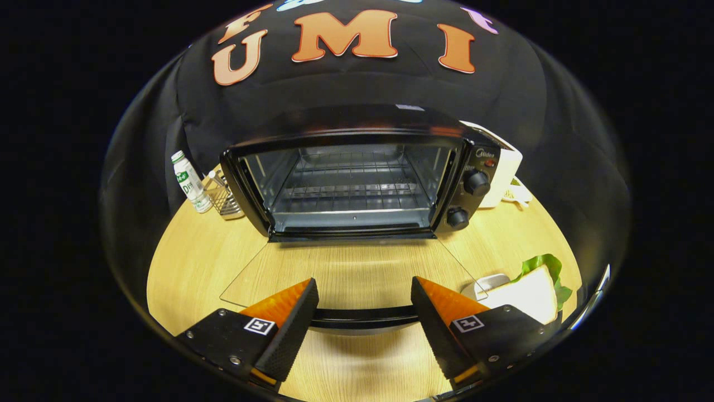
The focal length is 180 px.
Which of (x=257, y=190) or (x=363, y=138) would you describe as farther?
(x=257, y=190)

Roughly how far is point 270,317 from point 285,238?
0.621ft

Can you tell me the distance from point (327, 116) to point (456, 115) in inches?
22.38

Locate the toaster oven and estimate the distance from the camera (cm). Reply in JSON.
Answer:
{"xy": [357, 185], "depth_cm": 33.1}

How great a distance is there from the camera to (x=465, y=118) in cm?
52.8

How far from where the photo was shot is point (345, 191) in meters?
0.32

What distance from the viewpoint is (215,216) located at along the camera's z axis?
33.2 cm

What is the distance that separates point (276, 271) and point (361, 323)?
0.18 metres

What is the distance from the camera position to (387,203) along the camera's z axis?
299mm

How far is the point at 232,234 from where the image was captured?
0.29 metres

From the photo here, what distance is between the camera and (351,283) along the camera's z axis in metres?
0.23

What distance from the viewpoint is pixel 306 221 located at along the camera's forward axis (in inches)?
10.49

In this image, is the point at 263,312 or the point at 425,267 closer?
the point at 263,312

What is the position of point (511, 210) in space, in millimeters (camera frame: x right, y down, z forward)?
(367, 7, 339)

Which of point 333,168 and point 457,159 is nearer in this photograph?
point 457,159

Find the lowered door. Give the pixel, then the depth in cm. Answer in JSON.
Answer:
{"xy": [346, 268], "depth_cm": 25.2}

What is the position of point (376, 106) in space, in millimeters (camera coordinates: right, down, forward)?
(25, -198, 264)

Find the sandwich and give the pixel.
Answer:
[530, 293]

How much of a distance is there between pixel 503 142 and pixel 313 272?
0.45 m

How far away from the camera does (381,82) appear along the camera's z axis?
18.04 inches
